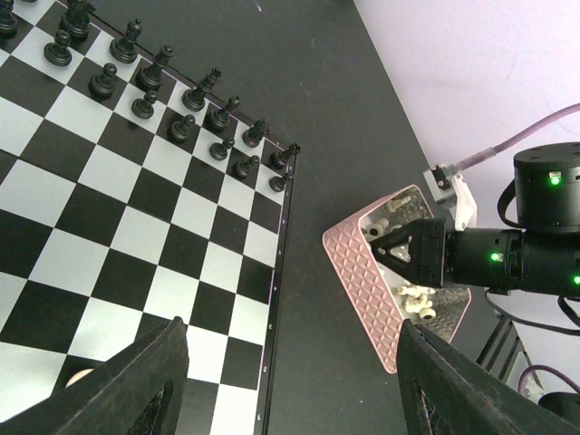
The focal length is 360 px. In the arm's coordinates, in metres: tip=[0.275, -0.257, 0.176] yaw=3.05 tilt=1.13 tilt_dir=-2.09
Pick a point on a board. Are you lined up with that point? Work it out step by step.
Board: pixel (131, 231)
Going straight down, the gripper lands at: (114, 380)
Gap right in the image ≈ -0.011 m, ignoring height (the point only appears right of the landing spot because of the viewpoint)
Gap up in the image ≈ 0.088 m
Image right, in the arm's axes = (cos(yaw), sin(yaw)) = (cos(3.05), sin(3.05)) = (-0.996, 0.091)
Image up, in the arm's axes = (-sin(yaw), cos(yaw)) = (-0.091, -0.996)
Move = gap right × image right + gap up × image up = -0.011 × (-0.996, 0.091) + 0.088 × (-0.091, -0.996) = (0.003, -0.089) m
New position = tip + move = (0.275, -0.257) + (0.003, -0.089) = (0.278, -0.346) m
Length of the move = √(0.003² + (-0.089)²) = 0.089 m
Lined up (within 0.02 m)? 0.089 ≥ 0.02, so no
